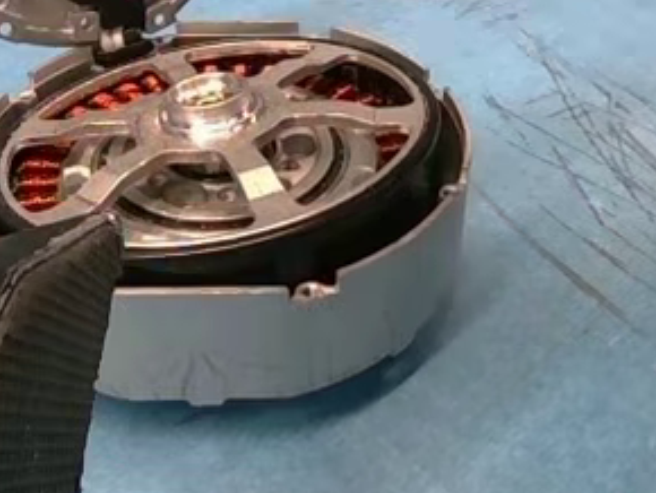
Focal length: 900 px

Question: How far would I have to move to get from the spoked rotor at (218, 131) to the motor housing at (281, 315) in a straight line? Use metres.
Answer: 0.042 m

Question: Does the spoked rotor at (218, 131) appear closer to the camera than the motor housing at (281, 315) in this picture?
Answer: nope

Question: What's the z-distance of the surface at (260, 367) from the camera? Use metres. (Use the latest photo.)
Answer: 0.145 m

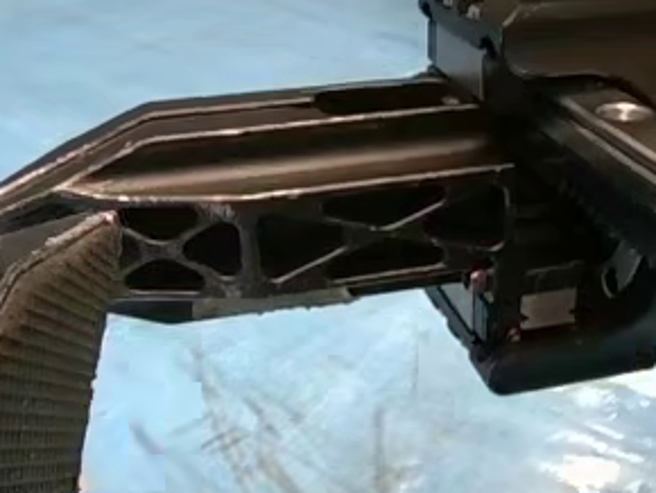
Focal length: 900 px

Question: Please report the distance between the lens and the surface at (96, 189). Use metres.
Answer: 0.109 m

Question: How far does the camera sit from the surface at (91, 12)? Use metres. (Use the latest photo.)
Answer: 0.561 m

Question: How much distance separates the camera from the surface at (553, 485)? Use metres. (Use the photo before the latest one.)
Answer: 0.150 m

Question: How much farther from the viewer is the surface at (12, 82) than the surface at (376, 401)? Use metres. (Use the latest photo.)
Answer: 0.175 m

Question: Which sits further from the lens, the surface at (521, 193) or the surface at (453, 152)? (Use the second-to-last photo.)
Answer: the surface at (521, 193)

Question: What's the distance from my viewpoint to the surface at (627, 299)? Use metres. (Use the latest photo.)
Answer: 0.117 m

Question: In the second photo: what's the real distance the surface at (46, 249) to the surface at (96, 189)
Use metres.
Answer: 0.025 m

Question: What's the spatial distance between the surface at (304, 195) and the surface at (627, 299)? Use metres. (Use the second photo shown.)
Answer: 0.045 m

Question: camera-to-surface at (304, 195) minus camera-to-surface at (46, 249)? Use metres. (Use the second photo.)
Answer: 0.022 m

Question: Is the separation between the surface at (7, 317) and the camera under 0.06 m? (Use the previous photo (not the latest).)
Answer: nope

